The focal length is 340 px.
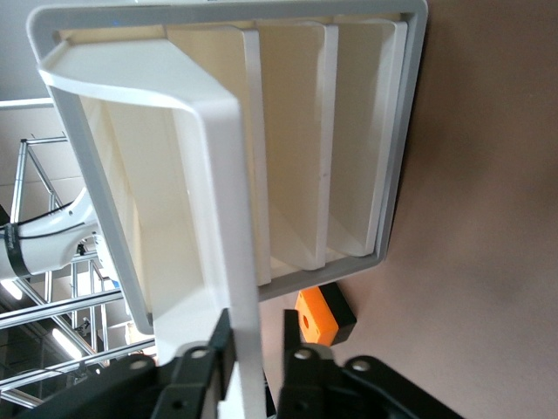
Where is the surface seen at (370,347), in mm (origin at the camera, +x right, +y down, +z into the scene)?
(127, 194, 484)

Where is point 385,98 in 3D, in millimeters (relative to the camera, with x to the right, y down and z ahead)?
(99, -110, 321)

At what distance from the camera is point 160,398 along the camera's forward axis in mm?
90

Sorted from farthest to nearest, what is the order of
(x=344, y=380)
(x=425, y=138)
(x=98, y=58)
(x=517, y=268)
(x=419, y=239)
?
(x=419, y=239)
(x=425, y=138)
(x=517, y=268)
(x=98, y=58)
(x=344, y=380)

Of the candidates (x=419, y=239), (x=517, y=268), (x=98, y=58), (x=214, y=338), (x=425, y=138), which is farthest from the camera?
(x=419, y=239)

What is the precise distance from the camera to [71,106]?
21.8 centimetres

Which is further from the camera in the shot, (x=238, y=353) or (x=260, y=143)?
(x=260, y=143)

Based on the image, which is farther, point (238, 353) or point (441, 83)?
point (441, 83)

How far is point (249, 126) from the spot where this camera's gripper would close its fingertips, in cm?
18.5

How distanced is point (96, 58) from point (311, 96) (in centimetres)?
18.0

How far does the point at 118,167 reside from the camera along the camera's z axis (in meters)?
0.290

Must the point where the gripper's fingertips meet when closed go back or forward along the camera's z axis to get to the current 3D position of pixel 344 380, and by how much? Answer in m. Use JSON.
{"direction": "back", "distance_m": 0.053}

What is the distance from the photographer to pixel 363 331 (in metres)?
0.495

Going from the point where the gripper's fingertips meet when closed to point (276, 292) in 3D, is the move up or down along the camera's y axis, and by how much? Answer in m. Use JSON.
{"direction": "down", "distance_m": 0.026}

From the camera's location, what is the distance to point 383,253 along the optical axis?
40.4 centimetres

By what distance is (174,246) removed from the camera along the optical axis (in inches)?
14.47

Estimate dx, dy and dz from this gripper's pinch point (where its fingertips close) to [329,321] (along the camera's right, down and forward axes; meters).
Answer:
(0.082, 0.101, 0.344)

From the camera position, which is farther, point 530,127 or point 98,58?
point 530,127

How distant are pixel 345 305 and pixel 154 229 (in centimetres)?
31.5

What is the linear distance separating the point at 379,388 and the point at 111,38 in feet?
0.813

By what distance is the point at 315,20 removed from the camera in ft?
0.862

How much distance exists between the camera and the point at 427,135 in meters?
0.314

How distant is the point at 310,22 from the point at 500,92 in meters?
0.150

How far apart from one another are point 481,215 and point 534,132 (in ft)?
0.246

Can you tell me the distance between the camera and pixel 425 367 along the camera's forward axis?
37.4 cm

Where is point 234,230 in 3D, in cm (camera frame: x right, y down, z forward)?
(-1.7, 0.6, 12.0)

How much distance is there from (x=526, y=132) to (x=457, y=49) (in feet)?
0.291
